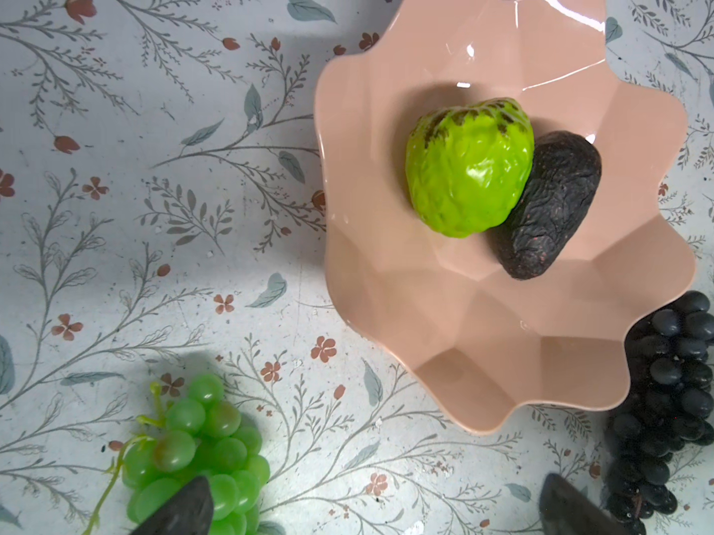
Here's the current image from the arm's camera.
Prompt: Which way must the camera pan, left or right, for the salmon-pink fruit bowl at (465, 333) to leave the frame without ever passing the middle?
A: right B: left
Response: B

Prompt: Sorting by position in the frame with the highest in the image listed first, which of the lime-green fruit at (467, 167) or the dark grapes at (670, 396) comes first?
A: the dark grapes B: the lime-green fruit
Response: B

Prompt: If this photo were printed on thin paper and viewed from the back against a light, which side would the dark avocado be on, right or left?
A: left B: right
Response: A

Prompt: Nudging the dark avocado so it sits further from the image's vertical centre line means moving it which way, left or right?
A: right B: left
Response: A

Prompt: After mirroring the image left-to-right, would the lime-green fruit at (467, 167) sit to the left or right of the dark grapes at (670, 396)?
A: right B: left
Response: A

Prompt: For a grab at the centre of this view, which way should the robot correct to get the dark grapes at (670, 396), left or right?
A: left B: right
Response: B

